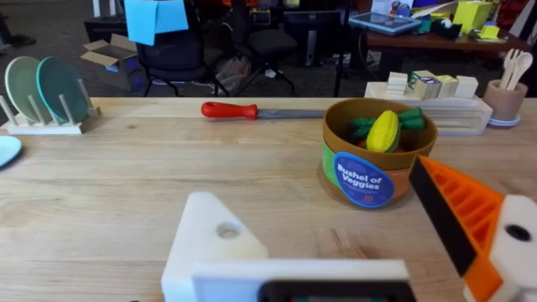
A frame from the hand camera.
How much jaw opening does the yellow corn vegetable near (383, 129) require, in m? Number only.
0.031
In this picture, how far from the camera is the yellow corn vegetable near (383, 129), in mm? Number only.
364
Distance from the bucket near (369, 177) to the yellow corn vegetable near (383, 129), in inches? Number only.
2.4
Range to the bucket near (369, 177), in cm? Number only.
35.6
